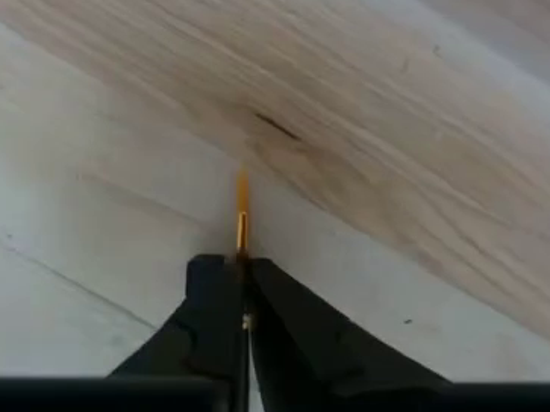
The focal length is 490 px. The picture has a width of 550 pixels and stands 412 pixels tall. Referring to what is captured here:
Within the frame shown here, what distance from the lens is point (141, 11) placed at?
3.16 inches

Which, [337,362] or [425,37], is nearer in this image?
[337,362]

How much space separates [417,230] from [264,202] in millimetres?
30

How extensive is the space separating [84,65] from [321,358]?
61 mm

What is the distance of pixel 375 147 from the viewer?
92mm

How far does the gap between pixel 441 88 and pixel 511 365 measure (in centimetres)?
6.1

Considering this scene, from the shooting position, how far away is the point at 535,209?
10.0cm

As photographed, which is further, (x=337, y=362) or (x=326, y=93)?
(x=326, y=93)

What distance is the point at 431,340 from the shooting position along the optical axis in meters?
0.107

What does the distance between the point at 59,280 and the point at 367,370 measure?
63 millimetres

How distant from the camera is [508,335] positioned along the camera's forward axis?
0.109m

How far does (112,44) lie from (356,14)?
42mm

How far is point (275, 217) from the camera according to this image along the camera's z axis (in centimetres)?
9.5

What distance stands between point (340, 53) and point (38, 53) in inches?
2.06

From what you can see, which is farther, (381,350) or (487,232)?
(487,232)

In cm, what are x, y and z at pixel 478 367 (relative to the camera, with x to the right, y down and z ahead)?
(4.2, 3.4, 11.1)

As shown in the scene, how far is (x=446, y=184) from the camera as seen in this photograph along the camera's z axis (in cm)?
9.6

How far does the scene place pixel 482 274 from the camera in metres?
0.103

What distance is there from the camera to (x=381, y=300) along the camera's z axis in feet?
0.339

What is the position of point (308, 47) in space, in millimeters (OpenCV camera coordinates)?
(5, -27, 85)

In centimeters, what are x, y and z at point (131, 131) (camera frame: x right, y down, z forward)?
(-2.6, -1.4, 8.7)
